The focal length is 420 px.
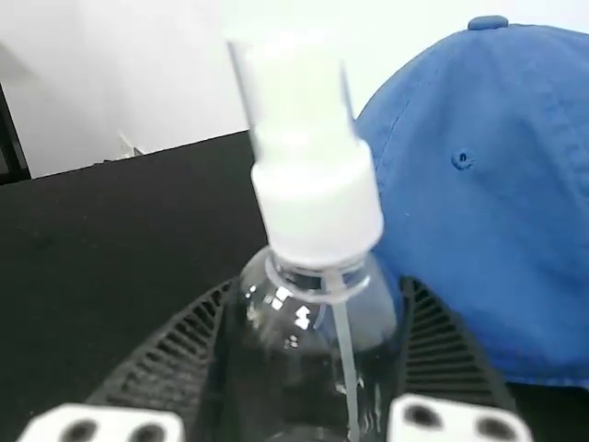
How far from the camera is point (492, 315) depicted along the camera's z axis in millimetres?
147

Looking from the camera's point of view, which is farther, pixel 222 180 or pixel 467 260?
pixel 222 180

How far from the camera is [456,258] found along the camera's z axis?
15.1 centimetres

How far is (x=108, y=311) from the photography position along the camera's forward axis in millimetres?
199

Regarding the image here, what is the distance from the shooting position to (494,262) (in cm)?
14.8

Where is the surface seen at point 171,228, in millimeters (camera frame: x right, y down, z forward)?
(-70, 7, 249)

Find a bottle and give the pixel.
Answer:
[294,322]

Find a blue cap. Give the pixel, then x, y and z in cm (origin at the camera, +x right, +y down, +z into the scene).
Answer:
[497,166], at (7.5, -1.8, 15.0)

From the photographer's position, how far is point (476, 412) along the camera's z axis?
7.7cm

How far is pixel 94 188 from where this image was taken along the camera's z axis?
289 millimetres

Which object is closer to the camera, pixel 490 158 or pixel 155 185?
pixel 490 158

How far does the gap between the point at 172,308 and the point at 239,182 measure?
11.4 centimetres

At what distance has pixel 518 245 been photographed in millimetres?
146

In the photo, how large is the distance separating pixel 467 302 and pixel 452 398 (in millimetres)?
73

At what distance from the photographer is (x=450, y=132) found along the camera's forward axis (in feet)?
0.530

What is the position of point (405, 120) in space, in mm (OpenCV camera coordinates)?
(46, -39, 167)

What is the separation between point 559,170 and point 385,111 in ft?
0.223

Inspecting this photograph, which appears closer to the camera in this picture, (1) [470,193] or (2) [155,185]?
(1) [470,193]

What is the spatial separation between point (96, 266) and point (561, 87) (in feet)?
0.737
